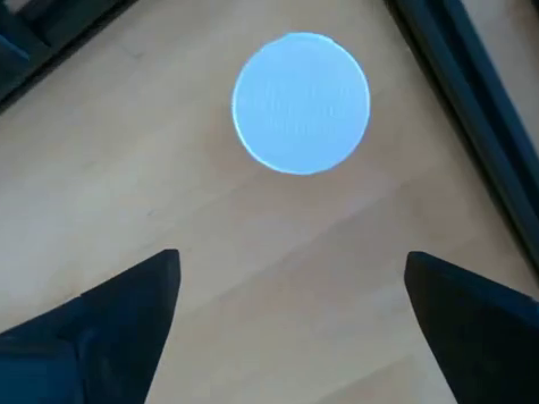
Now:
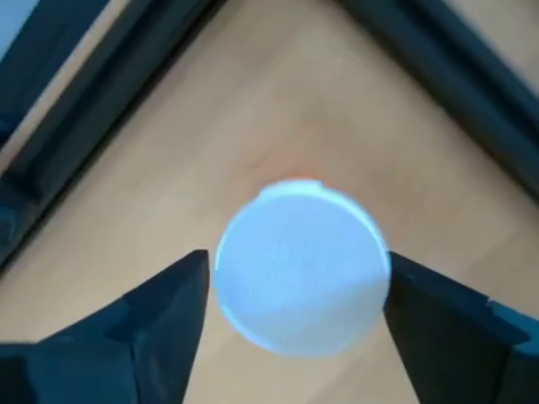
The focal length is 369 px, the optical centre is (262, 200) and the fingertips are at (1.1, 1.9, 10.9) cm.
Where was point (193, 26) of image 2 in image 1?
out of view
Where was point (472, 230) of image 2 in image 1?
[411, 153]
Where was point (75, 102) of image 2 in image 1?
out of view
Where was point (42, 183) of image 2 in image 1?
[52, 33]
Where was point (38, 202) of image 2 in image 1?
[49, 45]
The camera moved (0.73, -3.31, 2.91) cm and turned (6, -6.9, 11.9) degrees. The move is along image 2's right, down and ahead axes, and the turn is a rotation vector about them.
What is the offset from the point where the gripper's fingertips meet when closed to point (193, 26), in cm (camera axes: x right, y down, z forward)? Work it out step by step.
Match in image 1: out of view, so can't triangulate
Depth by eye ≈ 14.3 cm
Right of the camera = (x - centre x) · depth / focal length = (193 - 262) · 14.3 / 369 = -2.7 cm
Down from the camera = (y - centre y) · depth / focal length = (26 - 200) · 14.3 / 369 = -6.7 cm
Offset = (right, down, depth) - fingertips = (-2.7, -6.7, 14.3) - (1.1, 1.9, 10.9) = (-3.8, -8.6, 3.4) cm
Would closing now pinch that exact spot? no
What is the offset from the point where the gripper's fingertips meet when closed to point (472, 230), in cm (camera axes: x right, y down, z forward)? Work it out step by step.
Match in image 1: (411, 153)
Lens distortion: small
Without the rotation = (411, 153) rotated by (-6, 6.9, -11.9) degrees = (453, 154)
Disparity in y = 154 - 230 = -76 px
Pixels from centre = 154 - 200 = -46 px
Depth = (focal length · move down - pixels from centre · move ahead) / disparity = (369 · (-3.31) - (-46) · 2.91) / (-76) = (-1221.39 - (-133.86)) / (-76) = -1087.53 / (-76) = 14.3 cm
Right of the camera = (x - centre x) · depth / focal length = (472 - 262) · 14.3 / 369 = 8.1 cm
Down from the camera = (y - centre y) · depth / focal length = (230 - 200) · 14.3 / 369 = 1.2 cm
Offset = (right, down, depth) - fingertips = (8.1, 1.2, 14.3) - (1.1, 1.9, 10.9) = (7.0, -0.7, 3.4) cm
Would closing now pinch that exact spot? no
